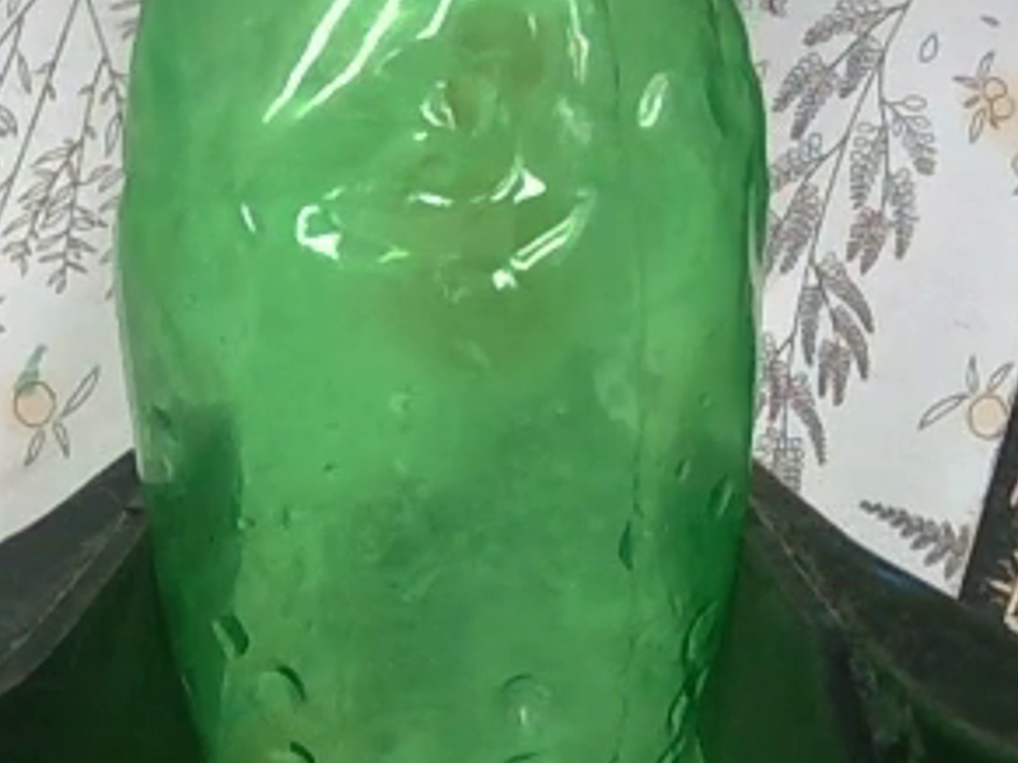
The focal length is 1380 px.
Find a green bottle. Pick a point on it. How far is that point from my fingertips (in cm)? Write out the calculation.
Where the fingertips would meet: pixel (460, 459), depth ~ 14.9 cm
Green bottle: pixel (442, 225), depth ~ 9.5 cm
Ahead = object depth - fingertip depth = 9.5 - 14.9 = -5.4 cm
Right of the fingertips ~ -0.1 cm
Down from the fingertips ~ -2.3 cm
Distance = sqrt(ahead**2 + right**2 + down**2) = sqrt((-5.4)**2 + (-0.1)**2 + (-2.3)**2) = 5.9 cm
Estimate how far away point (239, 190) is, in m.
0.097
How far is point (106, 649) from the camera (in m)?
0.100
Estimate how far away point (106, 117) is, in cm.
27.2
